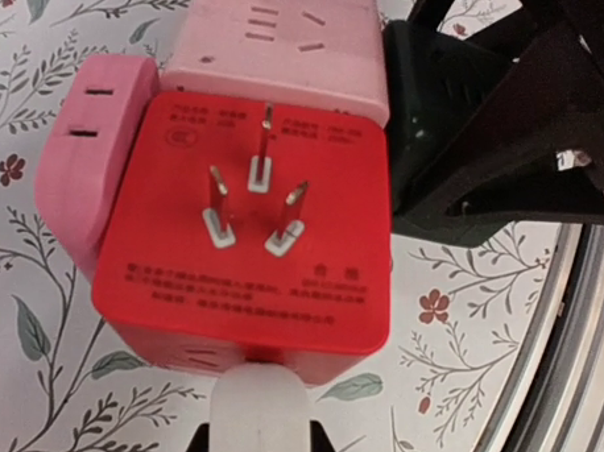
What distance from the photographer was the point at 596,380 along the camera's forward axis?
22.7cm

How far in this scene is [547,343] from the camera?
0.233m

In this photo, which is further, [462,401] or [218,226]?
[462,401]

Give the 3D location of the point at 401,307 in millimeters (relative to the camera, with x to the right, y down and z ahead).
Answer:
(49, 40, 217)

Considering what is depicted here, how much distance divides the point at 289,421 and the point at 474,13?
325 millimetres

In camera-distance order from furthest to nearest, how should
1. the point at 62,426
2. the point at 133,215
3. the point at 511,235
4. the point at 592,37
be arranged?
1. the point at 511,235
2. the point at 62,426
3. the point at 133,215
4. the point at 592,37

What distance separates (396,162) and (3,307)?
0.598 ft

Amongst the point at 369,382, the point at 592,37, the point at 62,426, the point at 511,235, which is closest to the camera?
the point at 592,37

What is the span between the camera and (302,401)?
0.249 feet

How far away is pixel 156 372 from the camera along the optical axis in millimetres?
184

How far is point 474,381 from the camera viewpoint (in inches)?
8.37

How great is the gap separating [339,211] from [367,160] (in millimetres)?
17

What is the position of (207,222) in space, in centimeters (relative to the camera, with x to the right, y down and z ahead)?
(-1.9, -0.1, 8.9)

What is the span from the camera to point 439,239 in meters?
0.153

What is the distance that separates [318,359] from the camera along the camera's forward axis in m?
0.087

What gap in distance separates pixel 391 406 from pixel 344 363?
13.0 cm

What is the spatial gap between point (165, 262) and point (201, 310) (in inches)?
0.47

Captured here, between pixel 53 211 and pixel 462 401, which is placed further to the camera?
pixel 462 401

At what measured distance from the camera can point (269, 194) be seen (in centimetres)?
9.6

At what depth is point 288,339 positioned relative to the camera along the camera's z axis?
8.3 centimetres

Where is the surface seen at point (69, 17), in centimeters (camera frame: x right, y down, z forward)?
(-14.0, -12.8, 22.9)

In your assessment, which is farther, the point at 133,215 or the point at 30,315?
the point at 30,315
